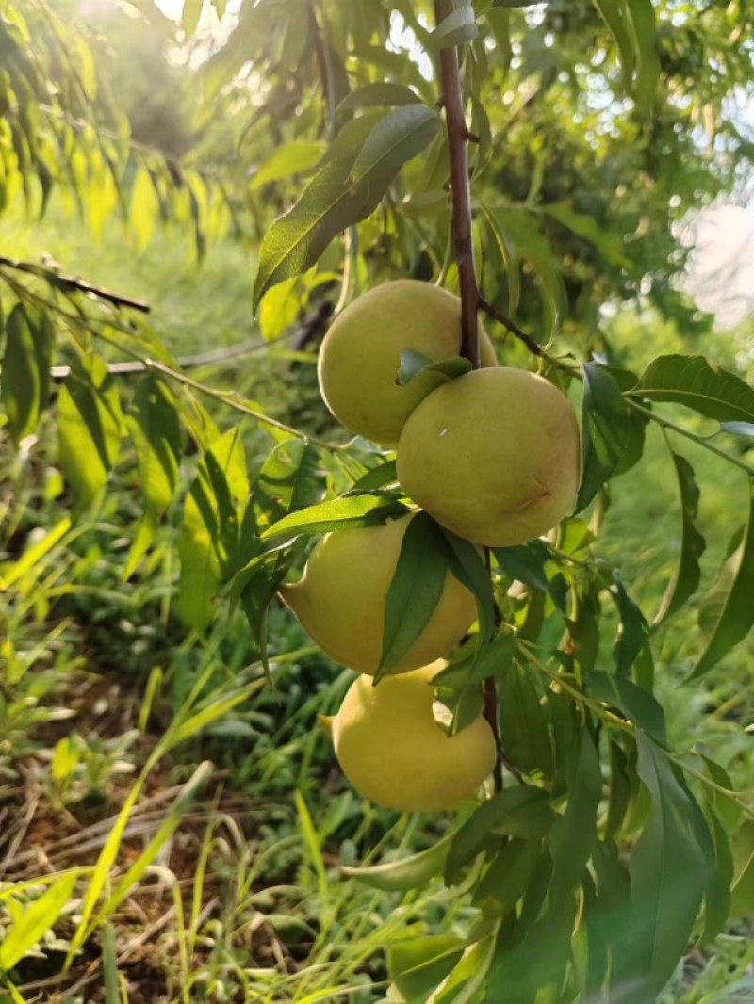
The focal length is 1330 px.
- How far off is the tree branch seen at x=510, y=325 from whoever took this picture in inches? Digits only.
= 19.2
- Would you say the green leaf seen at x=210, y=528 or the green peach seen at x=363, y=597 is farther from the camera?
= green leaf
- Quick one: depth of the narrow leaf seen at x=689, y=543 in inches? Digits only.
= 21.6
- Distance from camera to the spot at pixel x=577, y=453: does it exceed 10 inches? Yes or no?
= yes
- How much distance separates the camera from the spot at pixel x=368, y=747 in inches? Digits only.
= 21.8
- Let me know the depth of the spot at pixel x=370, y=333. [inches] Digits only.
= 19.3
